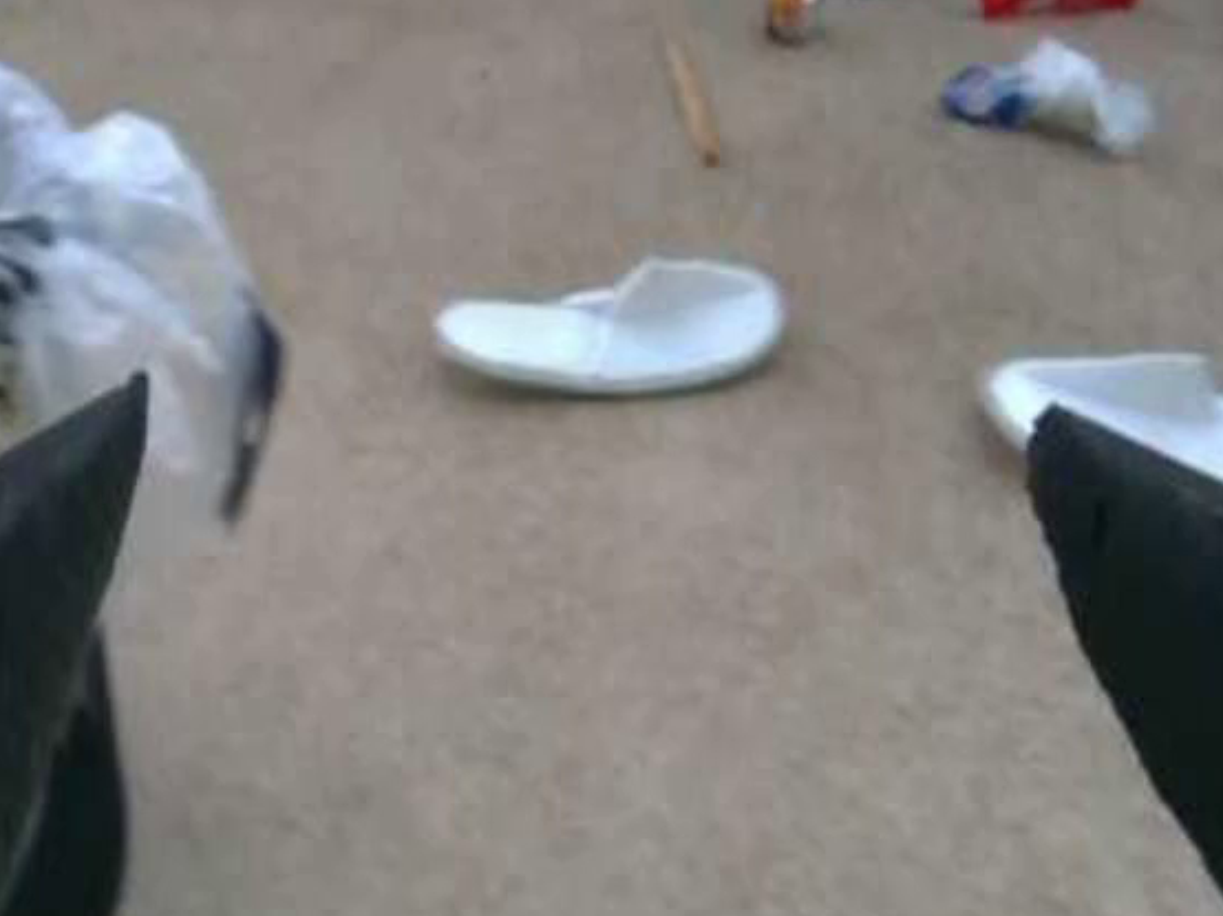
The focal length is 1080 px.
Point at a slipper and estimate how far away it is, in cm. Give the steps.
Pixel: (681, 325)
Endpoints: (459, 362), (782, 303)
Span in the image = √((782 - 459)² + (362 - 303)²) = 328 px
Actual span ≈ 24.1 cm
Depth = focal length · actual span / span in the image = 1080 · 24.1 / 328 = 79.4 cm
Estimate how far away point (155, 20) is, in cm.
122.3
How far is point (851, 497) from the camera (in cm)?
69.4
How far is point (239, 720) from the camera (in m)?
0.576
